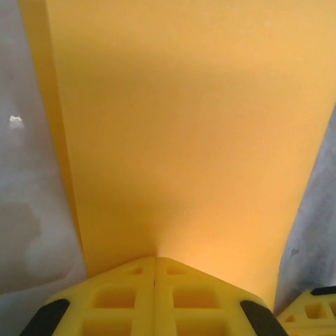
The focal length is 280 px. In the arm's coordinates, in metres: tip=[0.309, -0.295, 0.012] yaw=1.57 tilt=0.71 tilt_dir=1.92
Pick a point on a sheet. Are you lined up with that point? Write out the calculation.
Sheet: at (198, 140)
Where the gripper would land, going straight down: (154, 270)
Offset right in the picture ≈ 0.019 m
Offset up in the picture ≈ 0.043 m
Picture right, in the arm's axes = (cos(yaw), sin(yaw)) = (cos(1.57), sin(1.57)) = (0.001, 1.000)
Picture up, in the arm's axes = (-sin(yaw), cos(yaw)) = (-1.000, 0.001)
Move = offset right × picture right + offset up × picture up = 0.019 × (0.001, 1.000) + 0.043 × (-1.000, 0.001) = (-0.043, 0.019) m
New position = tip + move = (0.309, -0.295) + (-0.043, 0.019) = (0.266, -0.276) m
Length of the move = √((-0.043)² + 0.019²) = 0.047 m
Lined up (within 0.02 m)? 0.047 ≥ 0.02, so no
